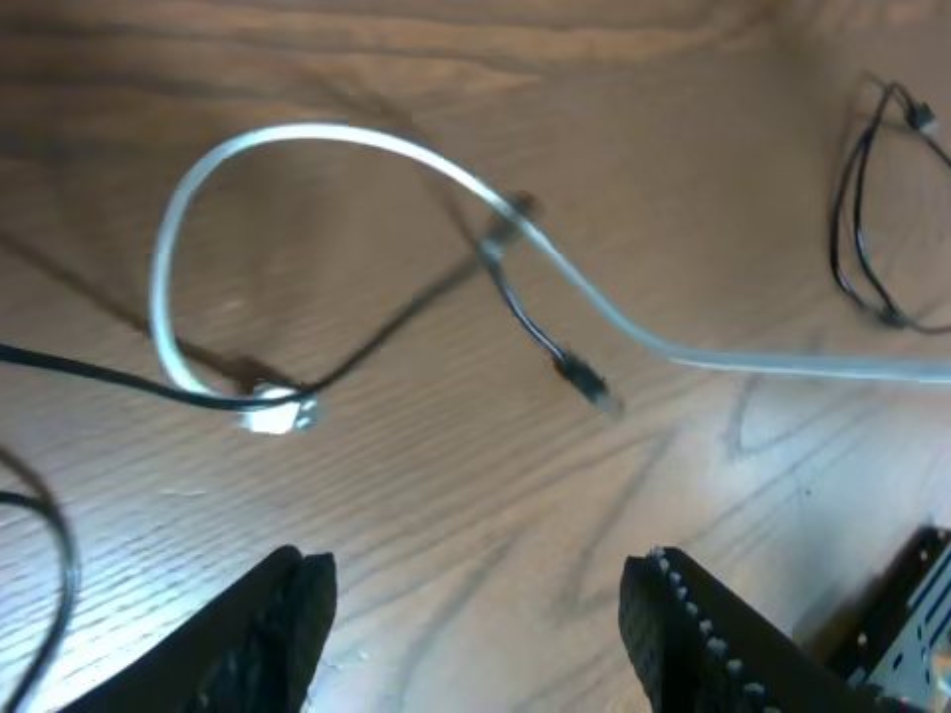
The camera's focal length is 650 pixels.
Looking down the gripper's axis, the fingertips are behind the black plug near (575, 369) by 7.5 inches.
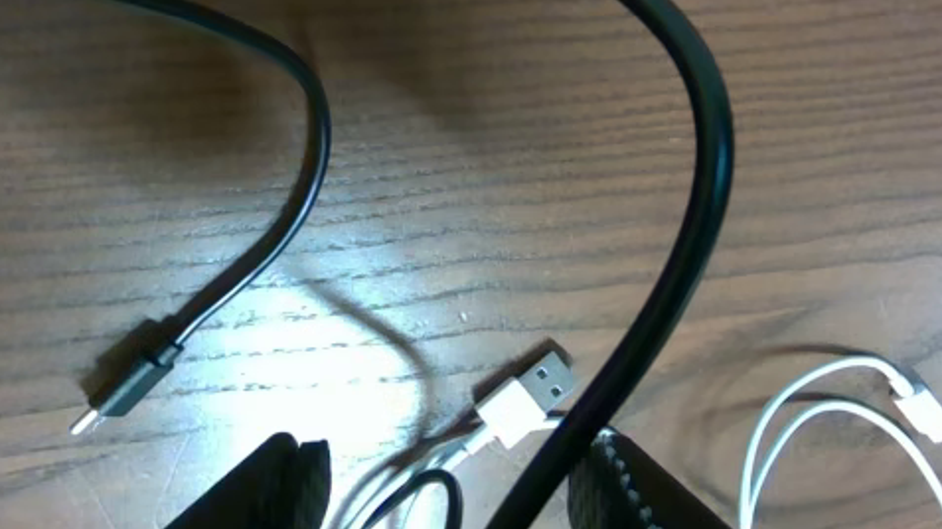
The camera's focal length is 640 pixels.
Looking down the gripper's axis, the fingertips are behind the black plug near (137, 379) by 1.8 inches.
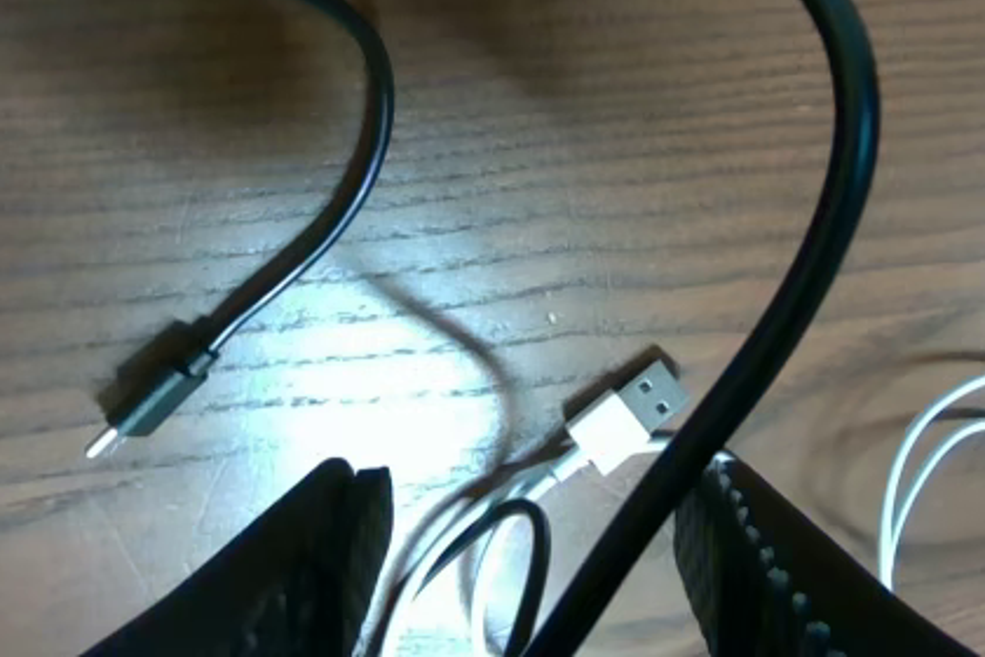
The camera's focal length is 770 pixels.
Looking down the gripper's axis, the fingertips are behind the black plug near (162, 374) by 1.8 inches.
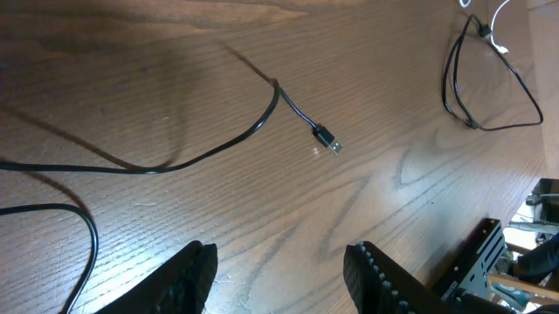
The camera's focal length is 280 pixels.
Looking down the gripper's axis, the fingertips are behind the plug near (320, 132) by 7.4 inches.
